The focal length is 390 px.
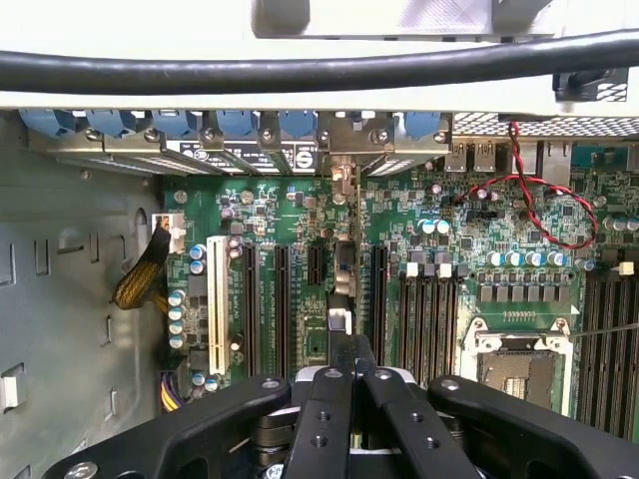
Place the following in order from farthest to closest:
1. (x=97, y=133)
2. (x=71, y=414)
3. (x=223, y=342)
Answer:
(x=223, y=342) > (x=71, y=414) > (x=97, y=133)

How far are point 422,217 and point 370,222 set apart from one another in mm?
34

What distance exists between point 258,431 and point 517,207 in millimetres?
222

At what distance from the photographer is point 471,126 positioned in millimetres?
187

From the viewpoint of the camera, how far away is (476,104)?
98 mm

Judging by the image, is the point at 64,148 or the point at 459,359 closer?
the point at 64,148

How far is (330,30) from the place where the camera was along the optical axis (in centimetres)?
25.4

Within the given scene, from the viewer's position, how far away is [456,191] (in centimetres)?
25.1

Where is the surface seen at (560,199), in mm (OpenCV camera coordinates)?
(157, -29, 254)

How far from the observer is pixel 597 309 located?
0.847ft

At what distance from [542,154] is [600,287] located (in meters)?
0.106

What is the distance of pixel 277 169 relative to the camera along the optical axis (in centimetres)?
22.1

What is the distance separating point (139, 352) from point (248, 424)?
164 mm

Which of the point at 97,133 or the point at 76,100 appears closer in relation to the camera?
the point at 76,100

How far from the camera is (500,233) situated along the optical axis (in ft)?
0.834

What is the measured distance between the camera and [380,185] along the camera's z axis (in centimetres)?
25.1

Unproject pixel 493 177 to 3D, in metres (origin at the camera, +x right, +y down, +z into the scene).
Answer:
(0.111, -0.042, 0.248)

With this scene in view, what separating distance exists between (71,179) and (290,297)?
13.8cm

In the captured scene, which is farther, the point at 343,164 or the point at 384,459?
the point at 343,164

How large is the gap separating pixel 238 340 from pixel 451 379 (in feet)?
0.556

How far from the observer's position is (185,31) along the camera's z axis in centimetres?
25.0

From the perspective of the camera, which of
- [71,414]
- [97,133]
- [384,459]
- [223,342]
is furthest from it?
[223,342]

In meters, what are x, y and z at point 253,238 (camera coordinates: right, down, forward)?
(-0.042, -0.004, 0.253)
